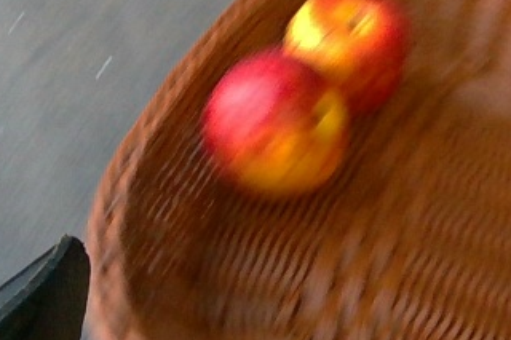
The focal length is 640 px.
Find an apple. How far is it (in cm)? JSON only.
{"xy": [275, 117], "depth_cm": 28.5}
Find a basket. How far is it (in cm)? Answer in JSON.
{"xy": [392, 332], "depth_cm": 28.9}
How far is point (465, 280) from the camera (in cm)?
30.7
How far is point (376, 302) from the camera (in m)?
0.298
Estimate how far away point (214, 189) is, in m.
0.330
